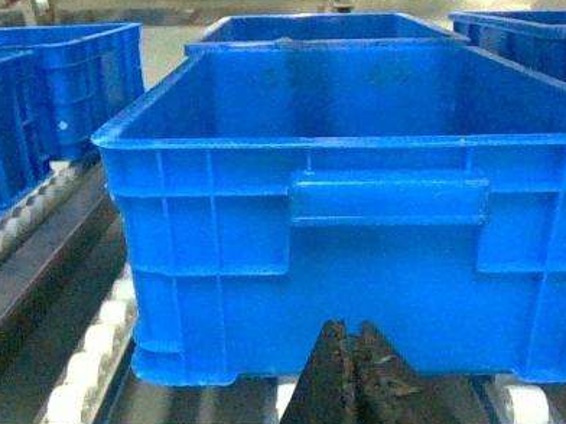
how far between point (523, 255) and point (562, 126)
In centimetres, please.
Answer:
15.7 cm
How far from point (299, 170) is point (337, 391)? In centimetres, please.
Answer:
22.7 cm
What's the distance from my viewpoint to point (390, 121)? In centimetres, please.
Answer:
72.0 cm
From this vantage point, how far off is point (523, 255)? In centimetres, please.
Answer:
32.6 cm
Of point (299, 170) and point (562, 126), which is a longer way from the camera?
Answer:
point (562, 126)
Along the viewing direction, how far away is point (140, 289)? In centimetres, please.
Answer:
33.9 cm
